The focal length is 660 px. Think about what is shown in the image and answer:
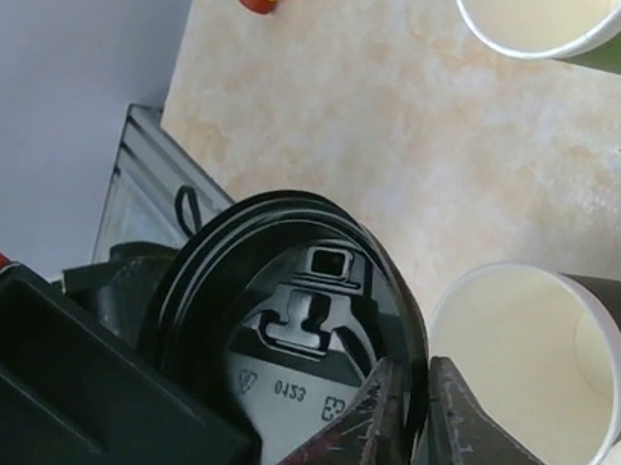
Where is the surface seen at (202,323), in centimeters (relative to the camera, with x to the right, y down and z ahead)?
(-2.9, 2.6, 19.0)

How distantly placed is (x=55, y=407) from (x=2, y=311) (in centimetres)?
3.1

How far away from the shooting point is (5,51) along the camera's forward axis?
65.5cm

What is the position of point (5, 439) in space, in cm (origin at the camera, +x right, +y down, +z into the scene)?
(-7.7, 5.4, 18.3)

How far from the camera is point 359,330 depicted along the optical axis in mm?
162

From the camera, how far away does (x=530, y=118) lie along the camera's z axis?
35.7cm

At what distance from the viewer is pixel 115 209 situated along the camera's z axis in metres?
0.77

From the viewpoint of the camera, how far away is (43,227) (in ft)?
2.51

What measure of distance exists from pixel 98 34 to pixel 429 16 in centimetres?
38.6

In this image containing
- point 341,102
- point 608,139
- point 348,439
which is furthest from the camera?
point 341,102

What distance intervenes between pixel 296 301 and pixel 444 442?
87 millimetres

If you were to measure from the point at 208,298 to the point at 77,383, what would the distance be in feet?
0.13

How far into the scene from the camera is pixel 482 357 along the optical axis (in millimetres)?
281

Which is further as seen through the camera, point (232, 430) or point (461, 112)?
point (461, 112)

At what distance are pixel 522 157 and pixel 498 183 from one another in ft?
0.07

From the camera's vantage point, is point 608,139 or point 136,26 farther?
point 136,26

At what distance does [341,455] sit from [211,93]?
56.4 centimetres

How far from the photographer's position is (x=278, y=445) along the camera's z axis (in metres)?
0.18

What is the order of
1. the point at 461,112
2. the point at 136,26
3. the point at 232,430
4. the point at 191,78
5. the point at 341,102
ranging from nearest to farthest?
1. the point at 232,430
2. the point at 461,112
3. the point at 341,102
4. the point at 191,78
5. the point at 136,26

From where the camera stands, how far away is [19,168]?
71.7 cm

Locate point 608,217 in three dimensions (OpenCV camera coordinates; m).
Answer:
(0.152, -0.009, 0.319)

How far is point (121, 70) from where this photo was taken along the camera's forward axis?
2.353 feet

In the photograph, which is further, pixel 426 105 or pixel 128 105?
pixel 128 105
